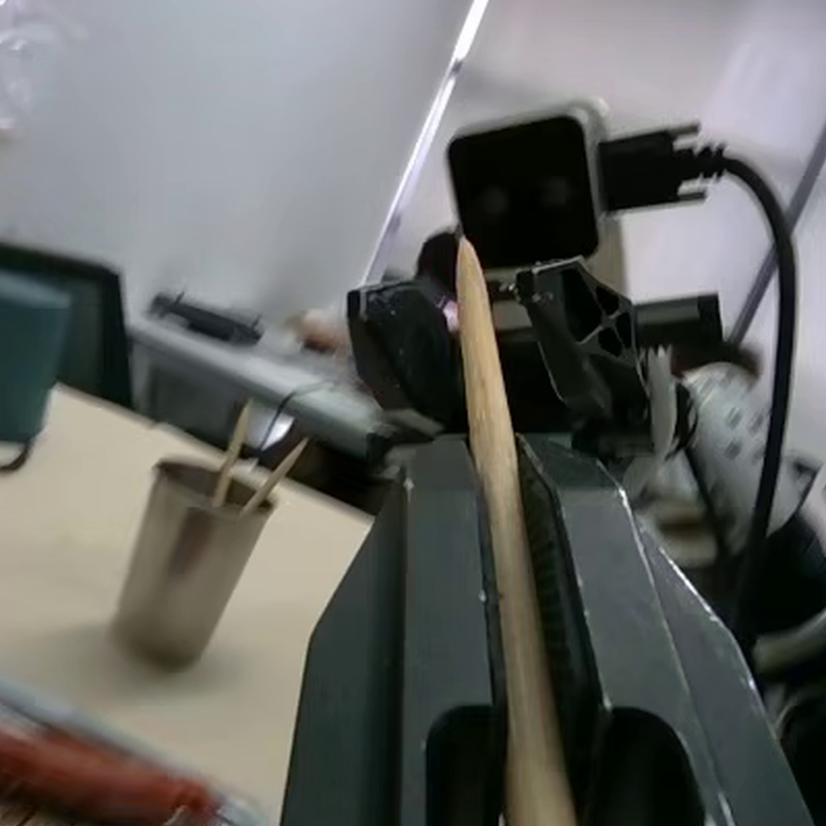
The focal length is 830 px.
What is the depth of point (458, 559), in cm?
6.8
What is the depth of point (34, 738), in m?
0.282
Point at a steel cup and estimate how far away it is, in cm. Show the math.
Location: (183, 557)
Edge pixels: (142, 655), (220, 477)
Size in the image = sqrt((220 - 142)^2 + (655 - 477)^2) = 194 px
Actual size: about 9.3 cm
Depth = focal length * actual size / size in the image = 830 * 9.3 / 194 = 39.8 cm
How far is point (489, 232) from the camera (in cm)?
22.9
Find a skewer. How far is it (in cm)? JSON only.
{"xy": [491, 450], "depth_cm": 9.5}
